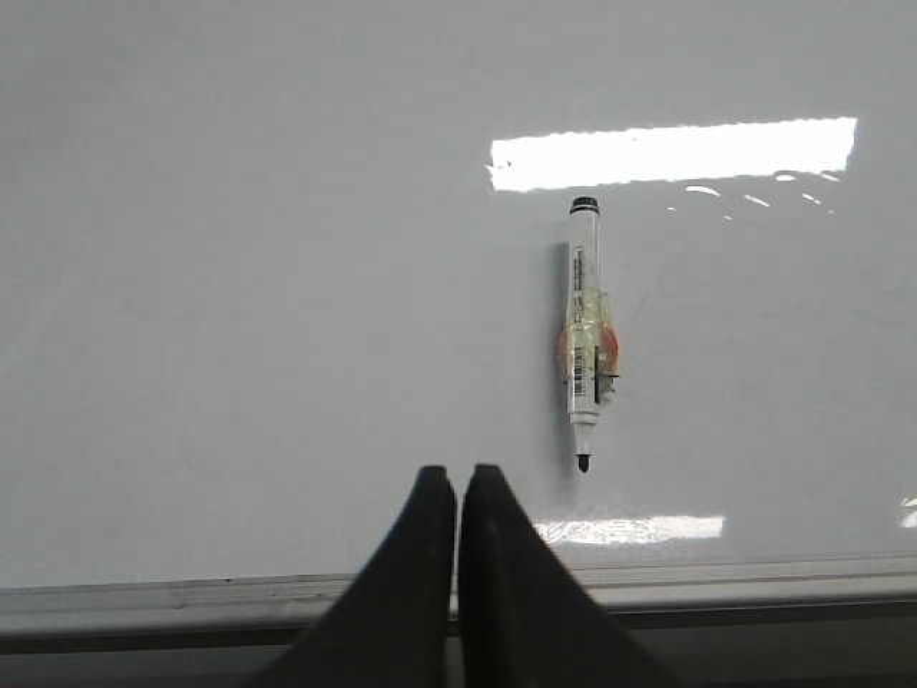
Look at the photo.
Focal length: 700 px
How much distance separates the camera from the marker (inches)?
13.3 in.
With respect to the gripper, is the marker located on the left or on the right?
Right.
